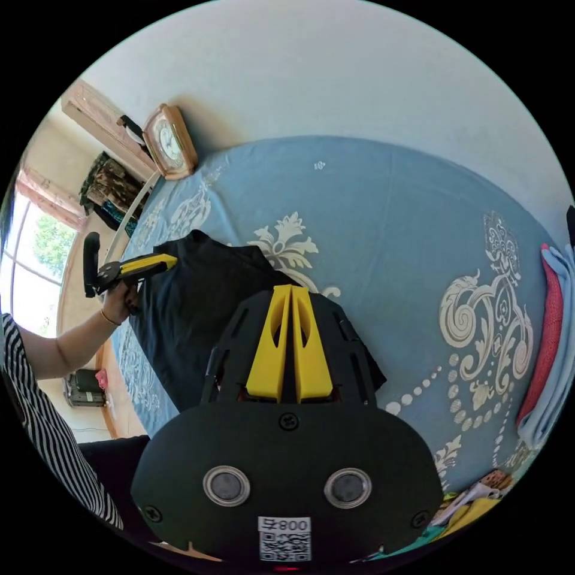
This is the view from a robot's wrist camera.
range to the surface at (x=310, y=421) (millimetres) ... 45
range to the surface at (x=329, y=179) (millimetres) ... 307
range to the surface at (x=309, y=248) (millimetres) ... 288
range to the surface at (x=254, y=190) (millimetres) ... 384
